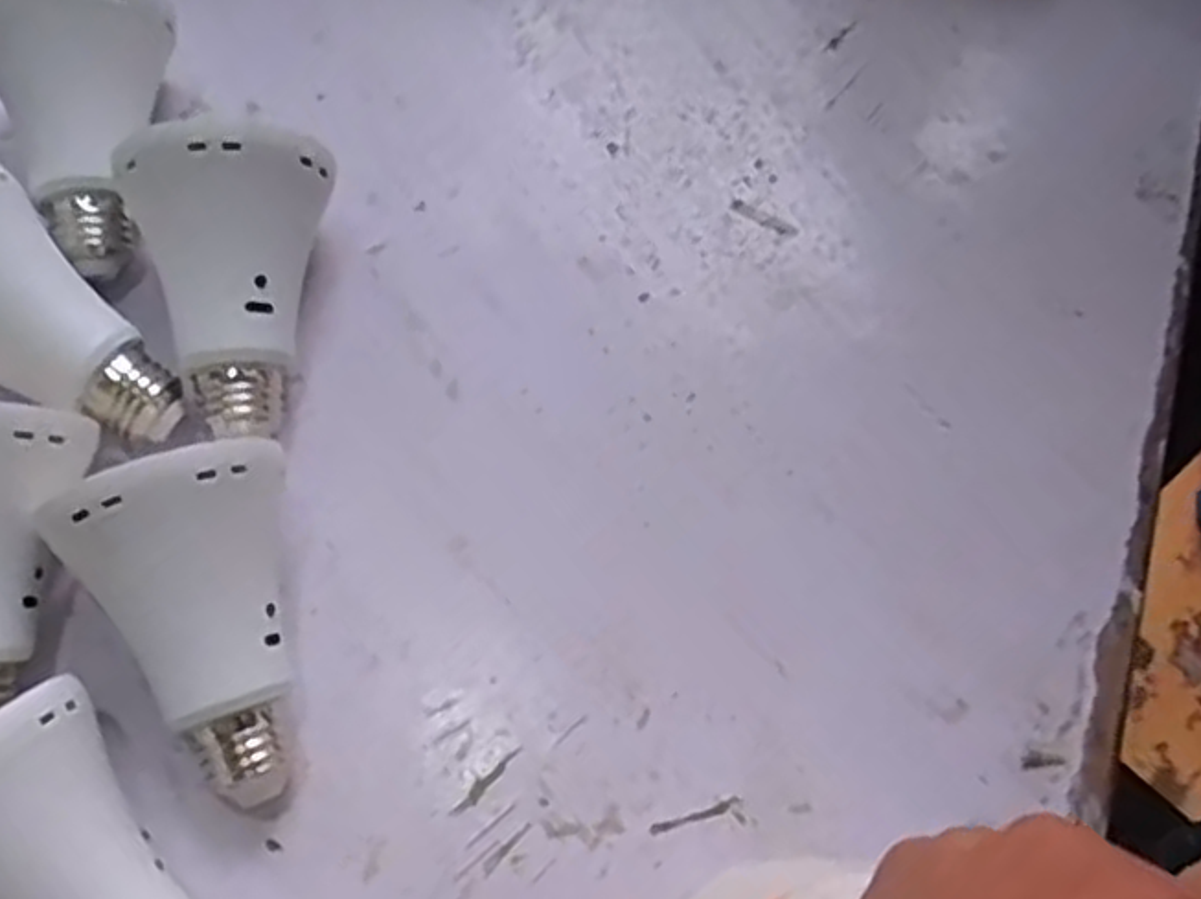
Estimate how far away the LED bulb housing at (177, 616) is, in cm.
30.2
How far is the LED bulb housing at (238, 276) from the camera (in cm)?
34.0
